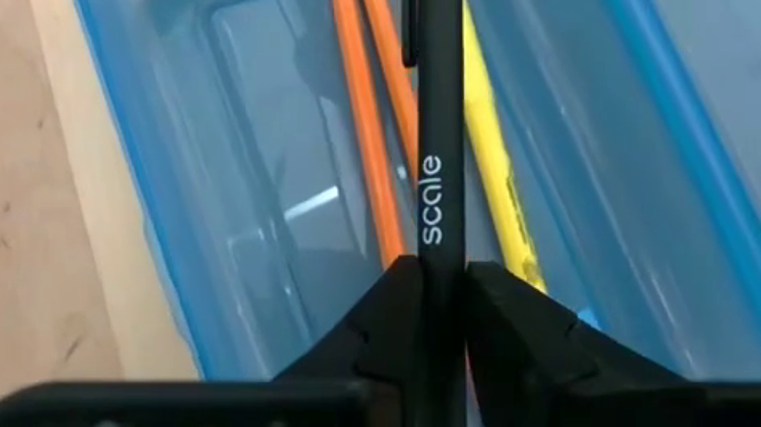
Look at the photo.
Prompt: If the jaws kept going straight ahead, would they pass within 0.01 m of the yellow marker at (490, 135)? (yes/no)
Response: no

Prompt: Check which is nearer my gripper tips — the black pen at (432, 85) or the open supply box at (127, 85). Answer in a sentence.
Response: The black pen is the closer one.

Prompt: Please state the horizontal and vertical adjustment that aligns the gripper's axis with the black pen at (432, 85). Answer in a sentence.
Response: It's 0.001 m left and 0.037 m up.

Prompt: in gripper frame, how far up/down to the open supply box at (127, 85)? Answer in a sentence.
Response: The gripper should go 0.029 m up.

